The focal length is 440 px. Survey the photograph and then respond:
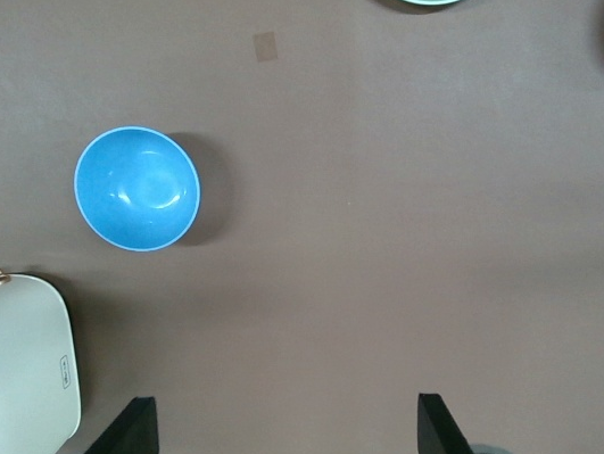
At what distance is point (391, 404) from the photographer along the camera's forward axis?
1.910ft

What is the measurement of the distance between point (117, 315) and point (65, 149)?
0.213 meters

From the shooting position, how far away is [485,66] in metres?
0.497

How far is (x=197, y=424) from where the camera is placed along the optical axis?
0.596 metres

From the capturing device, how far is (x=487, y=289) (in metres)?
0.548

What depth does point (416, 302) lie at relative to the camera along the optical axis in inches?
21.80

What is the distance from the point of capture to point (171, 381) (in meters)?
0.584

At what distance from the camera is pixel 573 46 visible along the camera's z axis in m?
0.490

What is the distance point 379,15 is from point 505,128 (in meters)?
0.195

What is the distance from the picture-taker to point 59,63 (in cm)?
51.0

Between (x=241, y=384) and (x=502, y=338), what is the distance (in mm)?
347

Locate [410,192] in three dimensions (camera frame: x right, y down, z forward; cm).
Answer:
(13.0, -4.1, 52.7)

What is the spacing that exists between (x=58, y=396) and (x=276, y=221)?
33.5 centimetres

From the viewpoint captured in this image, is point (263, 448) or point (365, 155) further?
point (263, 448)

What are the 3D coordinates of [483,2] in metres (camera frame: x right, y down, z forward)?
(0.202, -0.249, 0.485)

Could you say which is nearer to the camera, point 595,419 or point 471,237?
point 471,237

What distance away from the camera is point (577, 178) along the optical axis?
51.8 cm

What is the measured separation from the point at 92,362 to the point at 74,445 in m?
0.132

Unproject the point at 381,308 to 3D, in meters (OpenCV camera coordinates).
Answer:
(0.102, 0.104, 0.557)

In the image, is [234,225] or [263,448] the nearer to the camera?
[234,225]

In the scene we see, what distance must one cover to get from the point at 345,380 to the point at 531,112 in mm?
404
